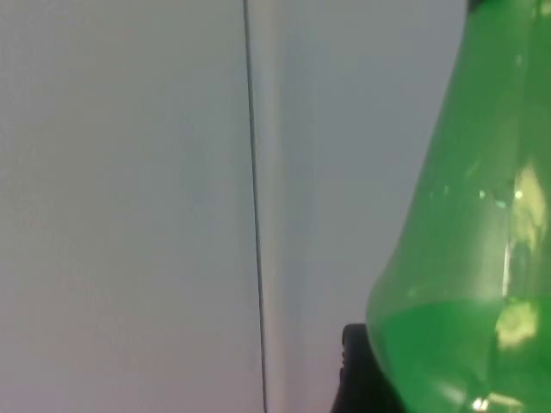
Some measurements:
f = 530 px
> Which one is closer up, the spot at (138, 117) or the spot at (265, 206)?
The spot at (138, 117) is nearer.
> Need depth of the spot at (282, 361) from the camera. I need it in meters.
It's roughly 0.396 m from the lens.
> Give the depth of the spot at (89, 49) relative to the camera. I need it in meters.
I'd estimate 0.279 m.
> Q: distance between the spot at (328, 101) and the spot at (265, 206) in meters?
Best guess: 0.080 m.
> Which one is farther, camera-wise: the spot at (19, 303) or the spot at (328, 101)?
The spot at (328, 101), I'd say.
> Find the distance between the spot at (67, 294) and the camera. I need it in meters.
It's roughly 0.301 m from the lens.
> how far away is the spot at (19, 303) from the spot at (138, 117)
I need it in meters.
They're about 0.120 m apart.
